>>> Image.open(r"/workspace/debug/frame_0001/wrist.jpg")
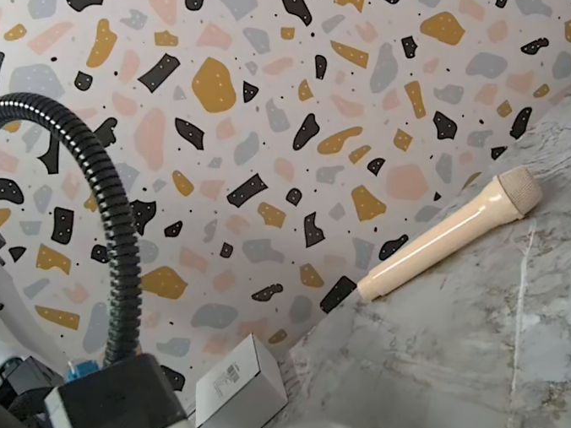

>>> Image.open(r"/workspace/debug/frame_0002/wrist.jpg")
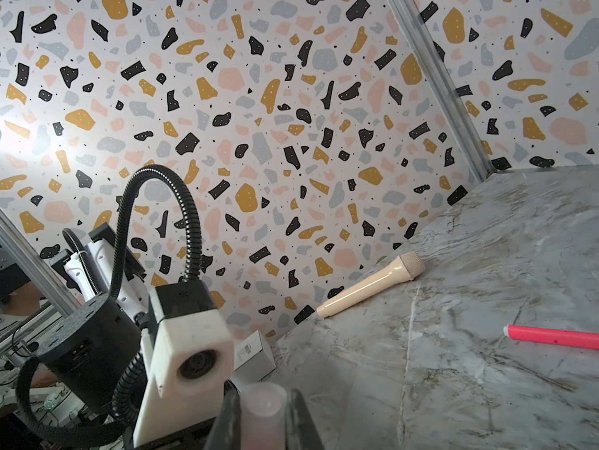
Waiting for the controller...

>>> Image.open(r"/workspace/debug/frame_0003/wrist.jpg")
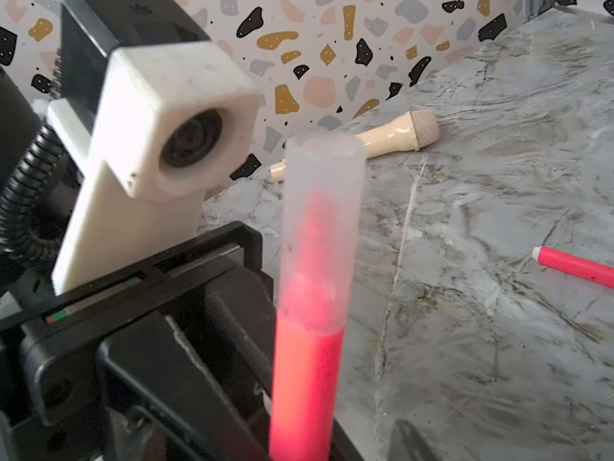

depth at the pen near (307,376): 3.7 inches
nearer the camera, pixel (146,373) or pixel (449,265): pixel (146,373)
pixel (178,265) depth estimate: 6.1 inches
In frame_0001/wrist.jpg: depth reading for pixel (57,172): 28.7 inches
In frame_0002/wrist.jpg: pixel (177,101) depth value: 26.7 inches
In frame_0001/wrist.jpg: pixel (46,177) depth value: 28.7 inches
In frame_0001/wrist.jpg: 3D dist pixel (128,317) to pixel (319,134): 23.4 inches
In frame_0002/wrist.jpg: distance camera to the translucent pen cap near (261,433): 3.2 inches
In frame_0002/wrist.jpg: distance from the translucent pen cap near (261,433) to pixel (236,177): 26.6 inches
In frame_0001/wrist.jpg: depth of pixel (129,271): 7.7 inches
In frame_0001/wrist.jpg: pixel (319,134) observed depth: 30.0 inches
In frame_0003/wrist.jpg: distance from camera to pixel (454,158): 21.8 inches
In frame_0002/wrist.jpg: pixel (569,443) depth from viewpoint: 11.2 inches
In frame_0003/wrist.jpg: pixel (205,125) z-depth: 4.1 inches
